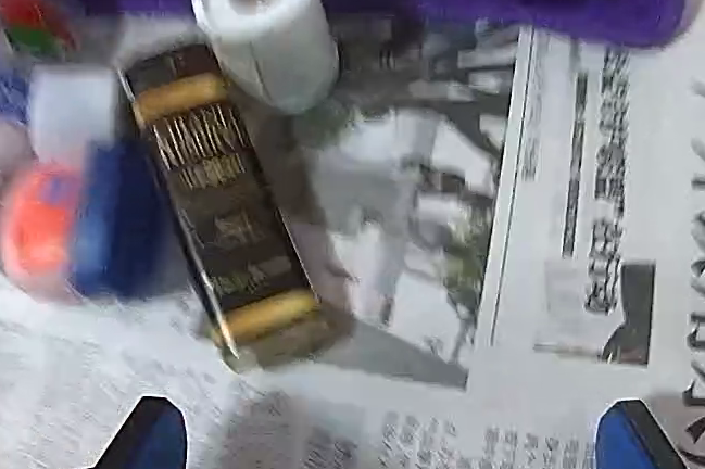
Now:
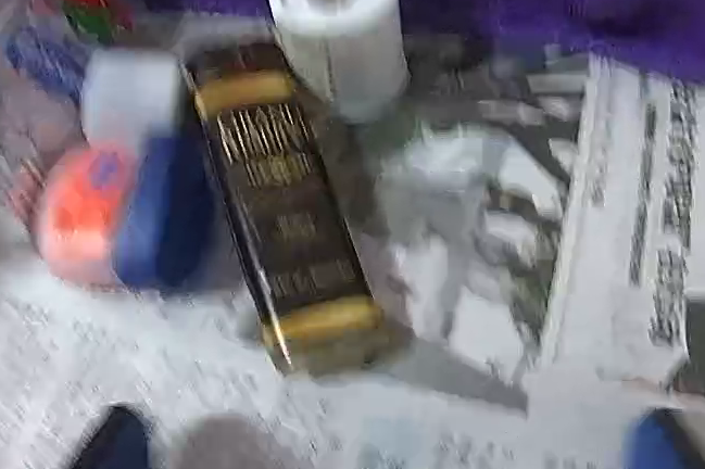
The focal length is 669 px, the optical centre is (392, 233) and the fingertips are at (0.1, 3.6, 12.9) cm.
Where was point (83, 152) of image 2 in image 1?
[33, 169]
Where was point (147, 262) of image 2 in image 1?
[101, 270]
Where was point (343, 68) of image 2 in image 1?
[271, 66]
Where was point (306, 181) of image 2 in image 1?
[241, 181]
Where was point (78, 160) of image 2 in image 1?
[30, 177]
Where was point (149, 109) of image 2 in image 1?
[91, 123]
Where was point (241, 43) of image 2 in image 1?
[173, 50]
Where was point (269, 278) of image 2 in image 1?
[212, 278]
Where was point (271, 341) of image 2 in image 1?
[218, 338]
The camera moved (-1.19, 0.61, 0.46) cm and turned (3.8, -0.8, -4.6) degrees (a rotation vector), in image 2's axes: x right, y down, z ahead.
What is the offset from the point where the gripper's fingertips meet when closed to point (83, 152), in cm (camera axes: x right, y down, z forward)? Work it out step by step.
Same point in image 1: (33, 169)
Lens distortion: too large to triangulate
Depth ≈ 13.8 cm
Right of the camera ≈ -6.9 cm
Down from the camera ≈ -1.8 cm
From the fingertips = (right, down, depth) − fingertips = (-6.9, -1.8, 13.8) − (0.1, 3.6, 12.9) = (-7.0, -5.4, 0.9) cm
Between the fingers? no
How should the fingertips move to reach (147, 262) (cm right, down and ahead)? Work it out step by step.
Same point in image 1: (101, 270)
Lens distortion: too large to triangulate
Depth ≈ 12.6 cm
Right of the camera ≈ -4.8 cm
Down from the camera ≈ 0.6 cm
From the fingertips = (right, down, depth) − fingertips = (-4.8, 0.6, 12.6) − (0.1, 3.6, 12.9) = (-4.9, -3.0, -0.3) cm
Between the fingers? no
